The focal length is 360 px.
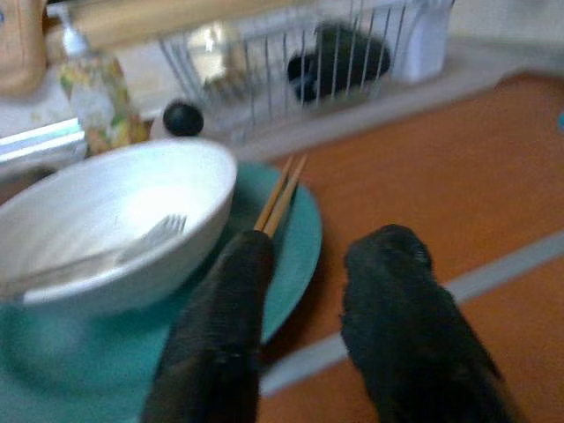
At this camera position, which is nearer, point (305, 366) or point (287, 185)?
point (305, 366)

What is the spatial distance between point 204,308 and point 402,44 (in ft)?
1.496

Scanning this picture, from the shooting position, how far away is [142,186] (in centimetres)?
28.2

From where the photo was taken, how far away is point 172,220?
0.271 m

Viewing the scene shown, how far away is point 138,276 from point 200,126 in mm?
291

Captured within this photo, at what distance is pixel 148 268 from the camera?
0.518ft

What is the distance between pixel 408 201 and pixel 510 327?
120 mm

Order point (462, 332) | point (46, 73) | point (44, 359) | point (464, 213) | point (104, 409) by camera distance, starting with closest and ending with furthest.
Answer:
1. point (462, 332)
2. point (104, 409)
3. point (44, 359)
4. point (464, 213)
5. point (46, 73)

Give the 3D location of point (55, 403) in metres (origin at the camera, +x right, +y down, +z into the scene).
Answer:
(-0.108, 0.093, 0.169)

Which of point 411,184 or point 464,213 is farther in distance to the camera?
point 411,184

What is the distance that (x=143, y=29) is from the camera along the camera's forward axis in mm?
576

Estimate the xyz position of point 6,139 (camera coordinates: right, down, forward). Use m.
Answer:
(-0.446, -0.110, 0.573)

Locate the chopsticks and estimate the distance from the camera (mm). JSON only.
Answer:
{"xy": [278, 189], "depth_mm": 252}

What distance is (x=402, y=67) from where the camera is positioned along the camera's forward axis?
0.449 metres

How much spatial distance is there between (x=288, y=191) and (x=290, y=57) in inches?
9.15

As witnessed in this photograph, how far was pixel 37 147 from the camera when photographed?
1.856 feet

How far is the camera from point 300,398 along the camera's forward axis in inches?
6.32

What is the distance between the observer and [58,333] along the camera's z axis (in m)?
0.214
